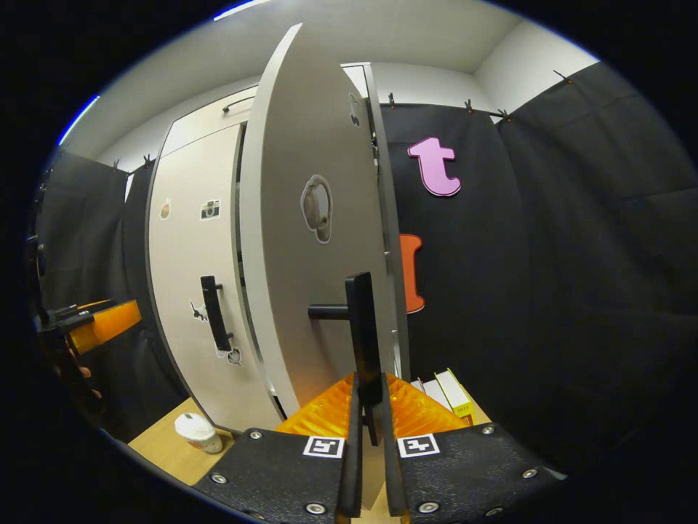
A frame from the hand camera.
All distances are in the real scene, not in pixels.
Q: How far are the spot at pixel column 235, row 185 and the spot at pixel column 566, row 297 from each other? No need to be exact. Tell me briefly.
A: Just about 89 cm.
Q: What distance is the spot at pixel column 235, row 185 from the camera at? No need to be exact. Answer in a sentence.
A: It's about 29 cm away.
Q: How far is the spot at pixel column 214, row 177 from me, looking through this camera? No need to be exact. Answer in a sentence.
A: Its depth is about 29 cm.
